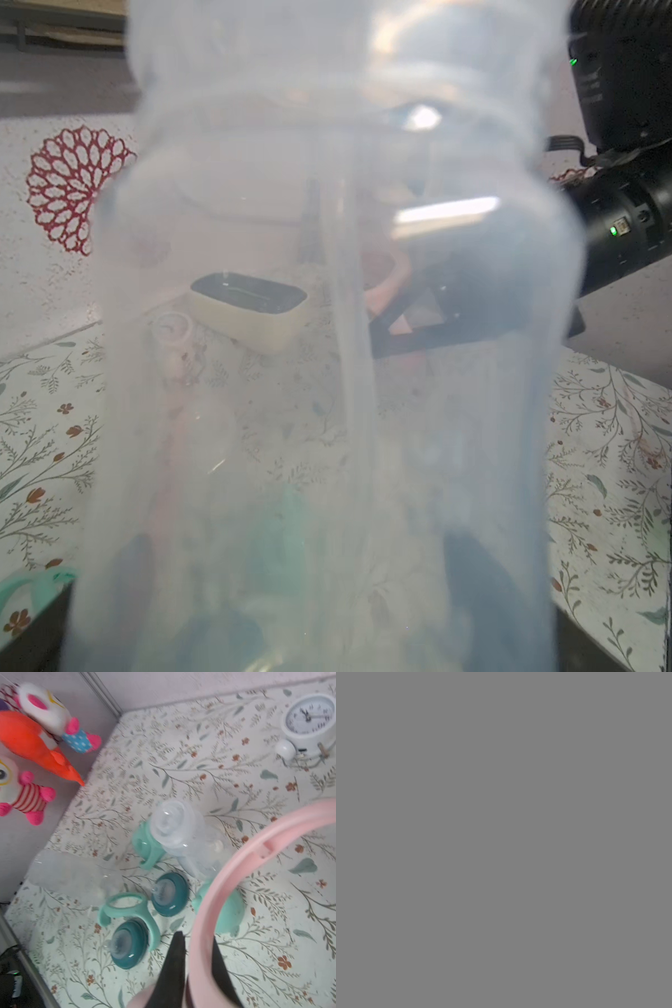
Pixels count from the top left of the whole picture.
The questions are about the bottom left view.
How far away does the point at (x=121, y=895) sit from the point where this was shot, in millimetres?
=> Maybe 359 mm.
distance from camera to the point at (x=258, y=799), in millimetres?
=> Around 306 mm.
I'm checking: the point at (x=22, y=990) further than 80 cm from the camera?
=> no
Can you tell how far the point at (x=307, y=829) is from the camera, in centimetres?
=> The point at (x=307, y=829) sits about 8.2 cm away.
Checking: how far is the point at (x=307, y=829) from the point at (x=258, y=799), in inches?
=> That's roughly 9.8 in.
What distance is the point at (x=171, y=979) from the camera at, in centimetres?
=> Roughly 6.8 cm from the viewpoint.
